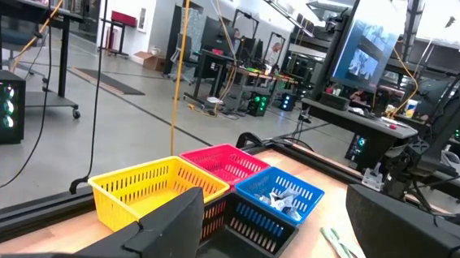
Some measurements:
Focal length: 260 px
1. Drag the yellow bin at (145, 187) horizontally toward the nearest side edge of the frame. Which of its sides is at the front, left or right?
left
2. Where would you grab the yellow bin at (145, 187), its left or right side, to pull it out toward the nearest side edge of the image?
left
